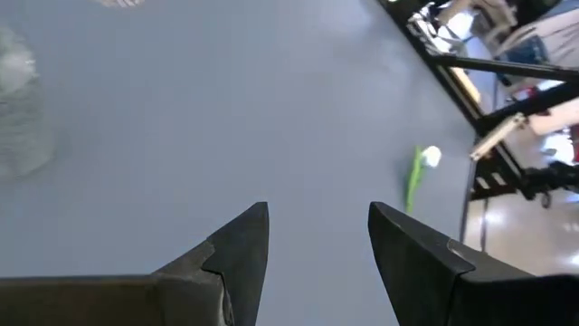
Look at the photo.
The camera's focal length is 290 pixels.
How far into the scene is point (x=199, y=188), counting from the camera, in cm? Approximately 29.2cm.
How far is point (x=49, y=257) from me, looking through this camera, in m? Approximately 0.210m.
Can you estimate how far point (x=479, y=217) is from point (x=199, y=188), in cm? Approximately 268.3cm.
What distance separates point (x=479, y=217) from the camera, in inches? Approximately 94.0in.
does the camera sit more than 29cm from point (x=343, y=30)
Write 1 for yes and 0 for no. 1
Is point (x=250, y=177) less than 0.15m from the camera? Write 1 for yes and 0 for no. 0
